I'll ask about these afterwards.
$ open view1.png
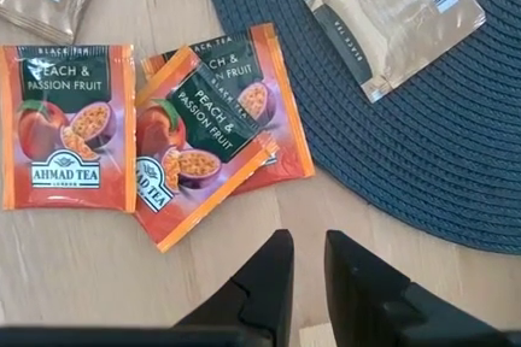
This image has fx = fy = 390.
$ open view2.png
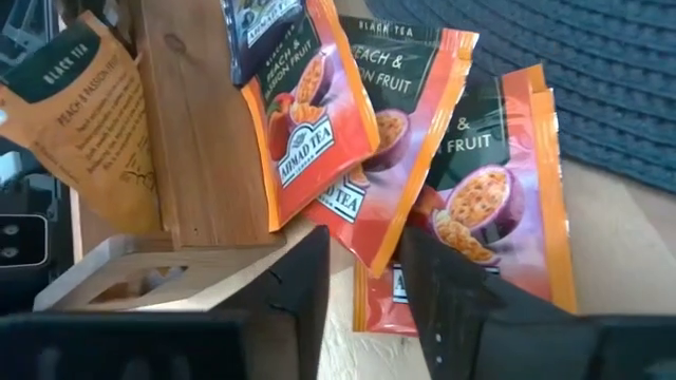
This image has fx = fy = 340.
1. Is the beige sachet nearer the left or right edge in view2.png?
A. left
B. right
A
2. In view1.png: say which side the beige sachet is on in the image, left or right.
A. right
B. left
A
